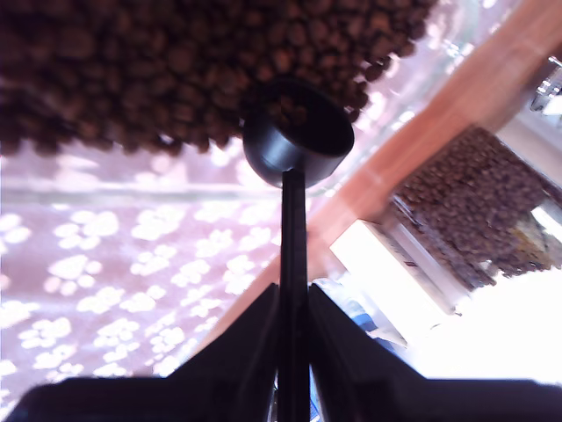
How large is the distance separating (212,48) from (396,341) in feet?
1.350

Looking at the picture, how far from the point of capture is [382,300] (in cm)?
45.6

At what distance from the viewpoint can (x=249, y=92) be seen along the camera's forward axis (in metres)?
0.158

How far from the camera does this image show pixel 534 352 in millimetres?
468

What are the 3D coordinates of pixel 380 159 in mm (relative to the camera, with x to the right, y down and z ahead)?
(92, -53, 391)

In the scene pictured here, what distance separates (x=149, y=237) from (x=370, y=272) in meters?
0.283

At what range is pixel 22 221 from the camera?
19.5 cm

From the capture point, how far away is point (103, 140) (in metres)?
0.128

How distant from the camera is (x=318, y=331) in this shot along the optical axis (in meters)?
0.103

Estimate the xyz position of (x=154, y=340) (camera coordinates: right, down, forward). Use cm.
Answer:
(-13.0, 12.4, 38.9)

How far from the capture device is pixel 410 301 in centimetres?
44.0

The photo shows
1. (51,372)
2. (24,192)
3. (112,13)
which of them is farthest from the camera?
(51,372)

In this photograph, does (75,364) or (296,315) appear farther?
(75,364)

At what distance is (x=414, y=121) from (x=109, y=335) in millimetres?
326

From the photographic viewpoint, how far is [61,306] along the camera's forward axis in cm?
26.3

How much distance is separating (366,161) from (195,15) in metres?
0.270

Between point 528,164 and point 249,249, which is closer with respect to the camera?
point 249,249

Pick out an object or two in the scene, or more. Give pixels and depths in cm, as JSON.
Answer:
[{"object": "black plastic measuring spoon", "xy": [294, 158], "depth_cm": 15.5}]
